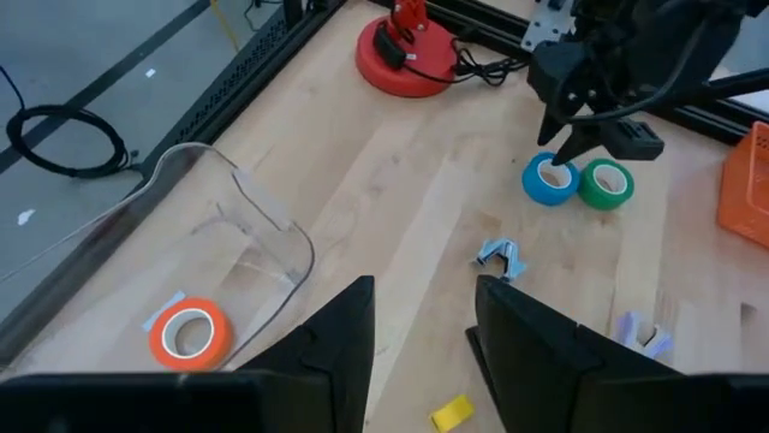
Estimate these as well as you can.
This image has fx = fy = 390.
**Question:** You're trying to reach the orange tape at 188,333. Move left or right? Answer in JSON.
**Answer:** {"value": "left"}

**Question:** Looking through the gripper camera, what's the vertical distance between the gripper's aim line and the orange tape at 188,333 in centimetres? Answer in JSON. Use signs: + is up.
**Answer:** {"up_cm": -15.9}

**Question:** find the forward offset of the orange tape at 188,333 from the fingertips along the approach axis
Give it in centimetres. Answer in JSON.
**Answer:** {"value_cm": 19.6}

